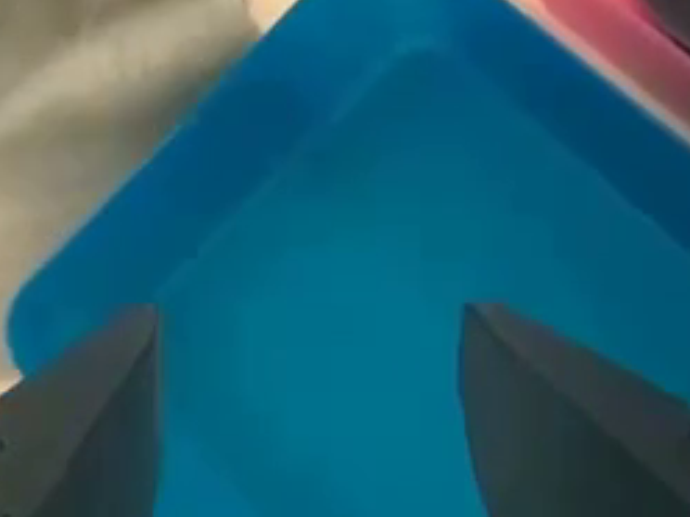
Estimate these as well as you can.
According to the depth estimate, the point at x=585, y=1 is 29.0 cm from the camera.
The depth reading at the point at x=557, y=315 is 31.1 cm.
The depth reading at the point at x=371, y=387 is 32.2 cm.
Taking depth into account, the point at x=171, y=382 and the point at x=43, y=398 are 27.0 cm apart.
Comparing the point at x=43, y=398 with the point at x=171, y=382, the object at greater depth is the point at x=171, y=382.
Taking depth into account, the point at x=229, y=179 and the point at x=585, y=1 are 13.3 cm apart.
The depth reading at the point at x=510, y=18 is 26.9 cm.
